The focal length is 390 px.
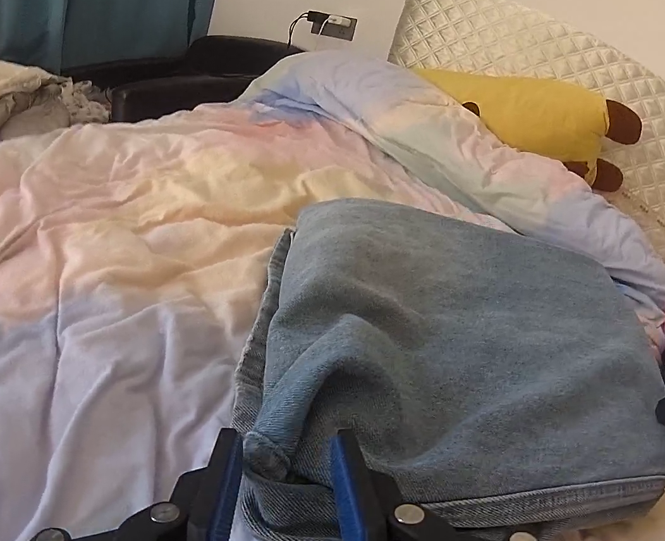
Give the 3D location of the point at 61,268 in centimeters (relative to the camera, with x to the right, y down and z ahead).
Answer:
(-20.7, -1.0, 24.8)

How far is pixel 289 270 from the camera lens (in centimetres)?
23.7

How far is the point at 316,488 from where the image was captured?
121 millimetres

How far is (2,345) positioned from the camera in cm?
18.0

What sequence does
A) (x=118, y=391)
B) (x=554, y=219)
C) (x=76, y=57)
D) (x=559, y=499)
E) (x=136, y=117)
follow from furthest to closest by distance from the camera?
(x=76, y=57)
(x=136, y=117)
(x=554, y=219)
(x=118, y=391)
(x=559, y=499)

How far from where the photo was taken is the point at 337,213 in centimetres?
29.7

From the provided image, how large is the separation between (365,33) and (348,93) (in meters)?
0.650

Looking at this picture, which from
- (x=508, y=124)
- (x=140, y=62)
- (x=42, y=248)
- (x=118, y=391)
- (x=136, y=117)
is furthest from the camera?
(x=140, y=62)

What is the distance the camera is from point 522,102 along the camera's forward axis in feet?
2.055

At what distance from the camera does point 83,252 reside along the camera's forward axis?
0.264 metres

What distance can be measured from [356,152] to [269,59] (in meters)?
0.890

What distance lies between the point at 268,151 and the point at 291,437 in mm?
390

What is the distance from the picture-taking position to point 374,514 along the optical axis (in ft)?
0.252

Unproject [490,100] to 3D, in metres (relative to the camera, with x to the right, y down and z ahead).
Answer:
(0.309, -0.338, 0.658)

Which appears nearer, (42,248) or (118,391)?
(118,391)

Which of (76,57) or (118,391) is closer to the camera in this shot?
(118,391)

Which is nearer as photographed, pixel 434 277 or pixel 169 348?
pixel 169 348

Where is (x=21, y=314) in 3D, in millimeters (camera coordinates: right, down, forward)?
(-214, 21, 205)

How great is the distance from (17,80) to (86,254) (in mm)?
772

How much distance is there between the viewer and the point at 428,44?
904 millimetres

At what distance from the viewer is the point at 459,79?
0.724 metres

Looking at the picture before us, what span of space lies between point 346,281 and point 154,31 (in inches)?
64.47

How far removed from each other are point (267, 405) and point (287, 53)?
1.379m
